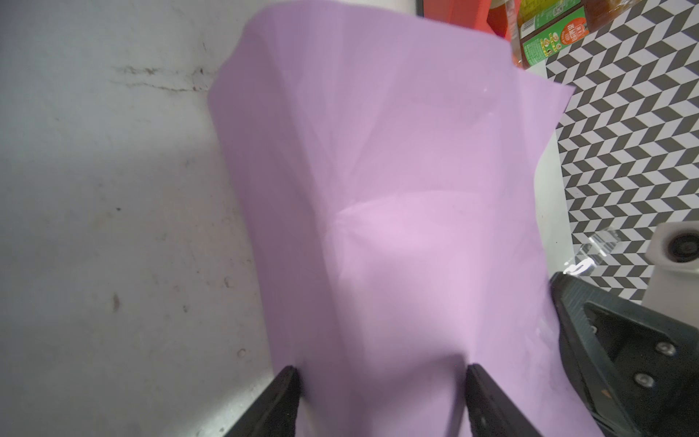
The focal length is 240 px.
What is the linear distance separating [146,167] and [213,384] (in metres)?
0.086

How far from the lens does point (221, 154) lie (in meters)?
0.111

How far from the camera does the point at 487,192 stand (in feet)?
0.270

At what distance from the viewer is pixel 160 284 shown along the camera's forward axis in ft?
0.309

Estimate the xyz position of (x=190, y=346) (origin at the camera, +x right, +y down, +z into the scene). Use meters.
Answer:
(-0.072, 0.044, 0.098)

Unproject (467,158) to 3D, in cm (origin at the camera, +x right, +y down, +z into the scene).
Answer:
(3.1, -2.1, 7.7)

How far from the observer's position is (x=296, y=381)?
0.289 ft

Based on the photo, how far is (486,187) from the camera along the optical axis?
0.267ft

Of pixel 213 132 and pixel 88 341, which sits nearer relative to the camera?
pixel 88 341

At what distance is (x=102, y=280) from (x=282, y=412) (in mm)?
76

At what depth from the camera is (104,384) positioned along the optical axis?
0.083 meters

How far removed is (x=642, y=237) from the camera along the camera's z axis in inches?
21.02

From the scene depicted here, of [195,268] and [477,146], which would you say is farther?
[195,268]

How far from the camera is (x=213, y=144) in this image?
109 millimetres

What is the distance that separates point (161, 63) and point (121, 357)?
4.20 inches

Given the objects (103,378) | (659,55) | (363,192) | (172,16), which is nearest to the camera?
(363,192)

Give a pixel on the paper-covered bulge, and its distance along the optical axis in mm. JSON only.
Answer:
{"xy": [397, 227], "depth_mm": 66}

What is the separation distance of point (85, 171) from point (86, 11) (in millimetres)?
54
